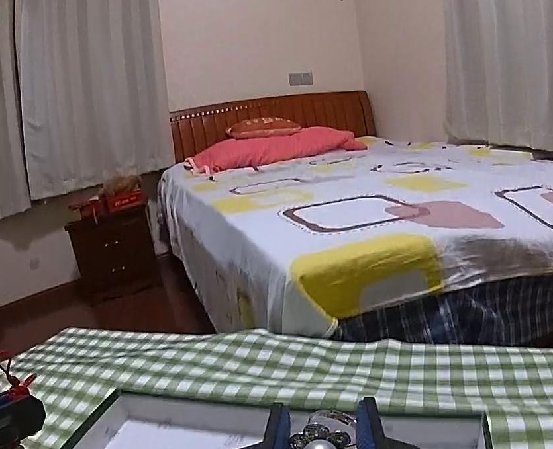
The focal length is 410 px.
point (183, 315) camera distance (feet): 6
viewer distance to point (529, 116) (feet): 5
point (529, 116) distance from point (183, 315) (feet): 6
which nearer point (67, 20) or point (229, 199): point (229, 199)
lens-to-point (356, 0) distance (feet): 9
